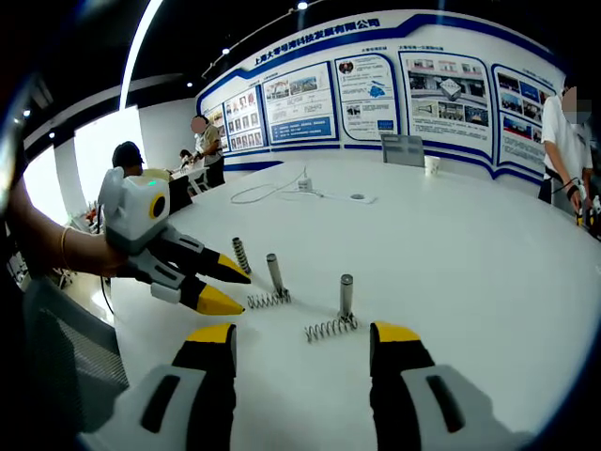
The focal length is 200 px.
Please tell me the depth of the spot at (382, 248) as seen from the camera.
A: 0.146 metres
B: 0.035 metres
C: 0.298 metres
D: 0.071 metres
C
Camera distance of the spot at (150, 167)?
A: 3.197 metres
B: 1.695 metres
A
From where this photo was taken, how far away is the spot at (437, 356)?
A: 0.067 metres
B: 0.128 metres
B
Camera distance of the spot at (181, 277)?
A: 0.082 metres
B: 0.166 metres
B
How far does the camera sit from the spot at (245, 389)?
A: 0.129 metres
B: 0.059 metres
A
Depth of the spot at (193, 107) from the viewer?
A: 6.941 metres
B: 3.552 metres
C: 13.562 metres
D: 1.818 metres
B
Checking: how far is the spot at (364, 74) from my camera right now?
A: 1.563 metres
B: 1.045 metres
A
